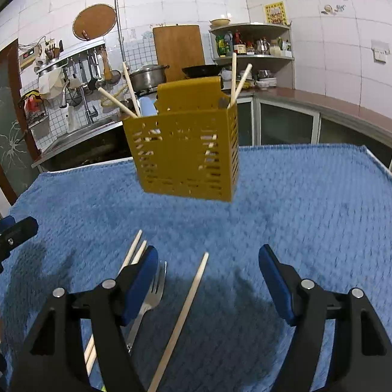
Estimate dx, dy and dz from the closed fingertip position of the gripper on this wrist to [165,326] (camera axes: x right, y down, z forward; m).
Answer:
(-0.039, 0.081, 0.010)

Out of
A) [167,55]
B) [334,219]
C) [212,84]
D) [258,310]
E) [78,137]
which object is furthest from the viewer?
[167,55]

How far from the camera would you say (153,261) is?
0.353 feet

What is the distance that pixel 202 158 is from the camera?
0.769 feet

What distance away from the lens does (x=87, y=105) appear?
1.16 m

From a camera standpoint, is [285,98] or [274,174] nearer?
[274,174]

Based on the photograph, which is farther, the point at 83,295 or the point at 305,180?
the point at 305,180

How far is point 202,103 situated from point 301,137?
99.0 centimetres

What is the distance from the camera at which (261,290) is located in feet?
0.50

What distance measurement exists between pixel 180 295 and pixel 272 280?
0.11 m

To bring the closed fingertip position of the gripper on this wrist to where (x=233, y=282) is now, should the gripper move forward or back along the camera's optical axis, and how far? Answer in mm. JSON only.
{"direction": "forward", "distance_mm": 38}

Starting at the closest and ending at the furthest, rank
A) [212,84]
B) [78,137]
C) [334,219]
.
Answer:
[334,219] < [212,84] < [78,137]

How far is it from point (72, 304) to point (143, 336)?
10.8 centimetres

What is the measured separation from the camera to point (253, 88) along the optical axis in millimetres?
1296

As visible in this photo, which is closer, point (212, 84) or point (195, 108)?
point (212, 84)

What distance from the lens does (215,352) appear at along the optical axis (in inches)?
4.45

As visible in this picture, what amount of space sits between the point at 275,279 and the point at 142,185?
0.30 m

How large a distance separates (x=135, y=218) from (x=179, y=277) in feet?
0.40

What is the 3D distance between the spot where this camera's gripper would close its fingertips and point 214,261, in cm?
7.0

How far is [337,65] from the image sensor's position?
32.94 inches

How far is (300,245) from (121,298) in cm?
19.2

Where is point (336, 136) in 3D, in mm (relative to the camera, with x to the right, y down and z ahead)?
(748, -325, 751)

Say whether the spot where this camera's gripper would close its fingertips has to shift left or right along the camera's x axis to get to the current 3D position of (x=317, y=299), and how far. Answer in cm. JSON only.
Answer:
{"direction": "right", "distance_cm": 4.0}

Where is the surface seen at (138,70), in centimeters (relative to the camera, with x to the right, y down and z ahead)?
(-38.3, -80.7, 95.8)

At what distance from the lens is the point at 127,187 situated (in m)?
0.34

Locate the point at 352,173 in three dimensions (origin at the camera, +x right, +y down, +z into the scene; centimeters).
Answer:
(30.9, -4.7, 27.0)

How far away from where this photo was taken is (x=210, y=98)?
252 millimetres
